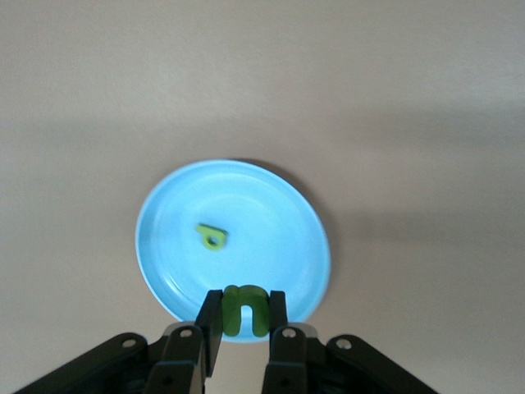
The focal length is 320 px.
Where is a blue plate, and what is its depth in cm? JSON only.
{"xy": [274, 249], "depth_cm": 33.1}
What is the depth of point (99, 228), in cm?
36.4
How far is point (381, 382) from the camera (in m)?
0.091
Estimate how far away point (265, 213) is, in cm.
32.2
